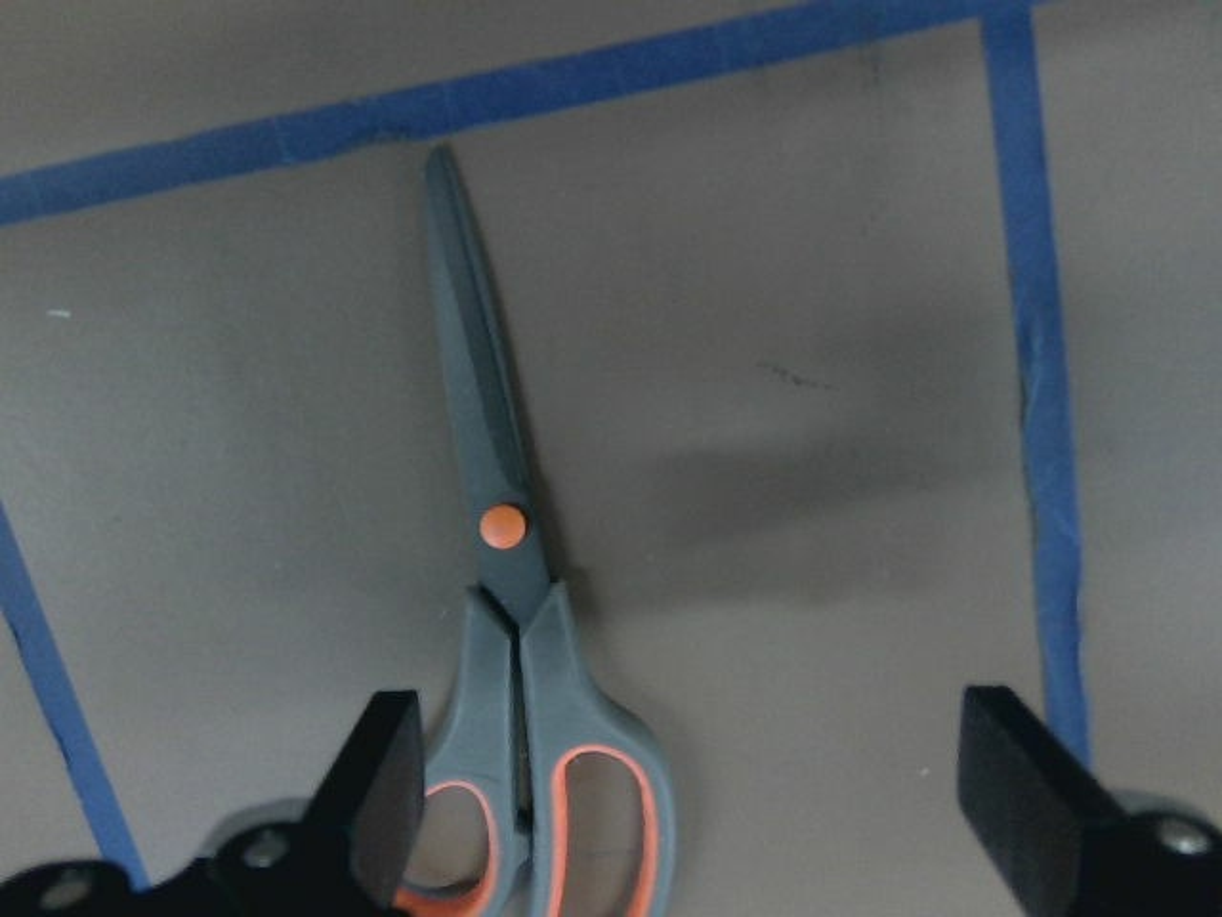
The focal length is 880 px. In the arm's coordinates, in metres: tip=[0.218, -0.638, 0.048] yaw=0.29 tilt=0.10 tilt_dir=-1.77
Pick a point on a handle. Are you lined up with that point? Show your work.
Handle: pixel (575, 721)
Where the gripper would land: (679, 665)
Error right in the picture ~ -0.023 m
Error up in the picture ~ -0.009 m
Picture right, in the arm's axes = (cos(yaw), sin(yaw)) = (cos(0.29), sin(0.29)) = (0.958, 0.286)
Picture up, in the arm's axes = (-sin(yaw), cos(yaw)) = (-0.286, 0.958)
Move = error right * picture right + error up * picture up = -0.023 * (0.958, 0.286) + (-0.009) * (-0.286, 0.958) = (-0.019, -0.015) m
New position = tip + move = (0.218, -0.638) + (-0.019, -0.015) = (0.199, -0.653) m
Length of the move = sqrt((-0.019)**2 + (-0.015)**2) = 0.024 m
Lined up (within 0.02 m)? 0.024 >= 0.02, so no
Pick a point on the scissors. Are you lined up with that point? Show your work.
Scissors: pixel (524, 673)
Where the gripper would land: (679, 665)
Error right in the picture ~ -0.035 m
Error up in the picture ~ 0.002 m
Picture right, in the arm's axes = (cos(yaw), sin(yaw)) = (cos(0.29), sin(0.29)) = (0.958, 0.286)
Picture up, in the arm's axes = (-sin(yaw), cos(yaw)) = (-0.286, 0.958)
Move = error right * picture right + error up * picture up = -0.035 * (0.958, 0.286) + 0.002 * (-0.286, 0.958) = (-0.034, -0.008) m
New position = tip + move = (0.218, -0.638) + (-0.034, -0.008) = (0.184, -0.646) m
Length of the move = sqrt((-0.034)**2 + (-0.008)**2) = 0.035 m
Lined up (within 0.02 m)? 0.035 >= 0.02, so no
